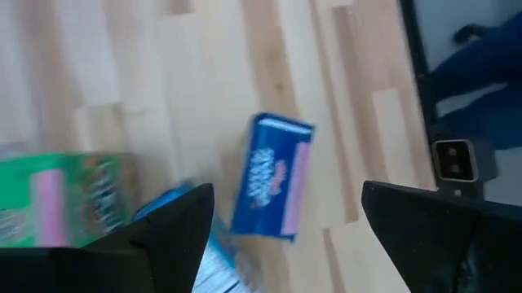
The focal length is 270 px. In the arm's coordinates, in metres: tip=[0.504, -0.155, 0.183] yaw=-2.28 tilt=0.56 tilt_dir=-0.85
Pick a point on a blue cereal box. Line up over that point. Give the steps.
Blue cereal box: at (273, 178)
Going straight down, the gripper lands at: (274, 197)
Error right in the picture ≈ -0.001 m
Error up in the picture ≈ 0.011 m
Picture right, in the arm's axes = (cos(yaw), sin(yaw)) = (cos(-2.28), sin(-2.28)) = (-0.651, -0.759)
Picture up, in the arm's axes = (-sin(yaw), cos(yaw)) = (0.759, -0.651)
Move = error right × picture right + error up × picture up = -0.001 × (-0.651, -0.759) + 0.011 × (0.759, -0.651) = (0.009, -0.006) m
Goal = tip + move = (0.504, -0.155) + (0.009, -0.006) = (0.513, -0.161) m
Length of the move = √(0.009² + (-0.006)²) = 0.011 m
Already lined up (within 0.02 m)? 0.011 < 0.02, so yes
